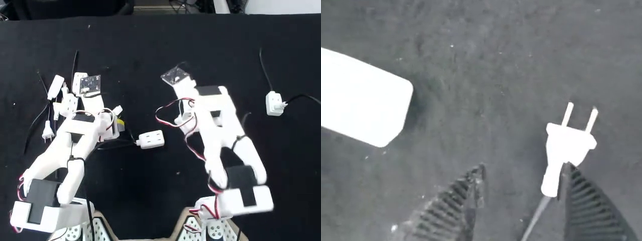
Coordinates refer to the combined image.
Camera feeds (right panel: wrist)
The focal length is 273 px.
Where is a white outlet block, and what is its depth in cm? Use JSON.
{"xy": [361, 105], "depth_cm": 12.4}
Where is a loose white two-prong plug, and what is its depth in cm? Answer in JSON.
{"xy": [568, 144], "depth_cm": 14.3}
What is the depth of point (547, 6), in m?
0.120
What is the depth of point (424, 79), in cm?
13.3
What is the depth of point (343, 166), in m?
0.152
